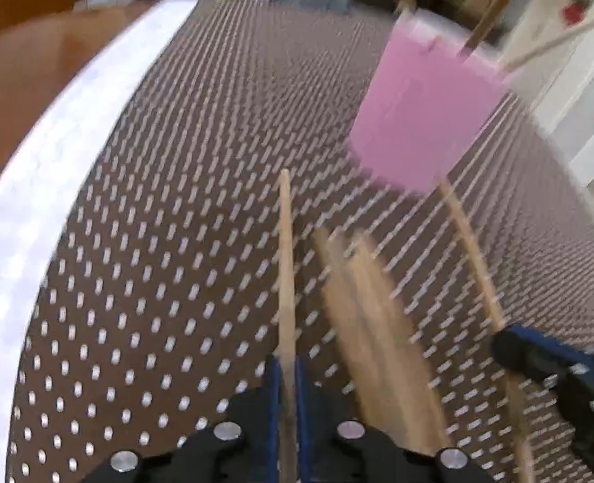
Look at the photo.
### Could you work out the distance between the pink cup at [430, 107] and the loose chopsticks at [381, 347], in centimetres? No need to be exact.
approx 15 centimetres

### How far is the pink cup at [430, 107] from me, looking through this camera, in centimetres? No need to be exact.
That's 19 centimetres.

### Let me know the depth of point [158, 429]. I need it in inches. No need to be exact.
The camera is 5 inches from point [158, 429].

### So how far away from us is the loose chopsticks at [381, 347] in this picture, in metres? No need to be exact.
Approximately 0.16 metres.

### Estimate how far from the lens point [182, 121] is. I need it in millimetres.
Point [182, 121] sits about 233 millimetres away.

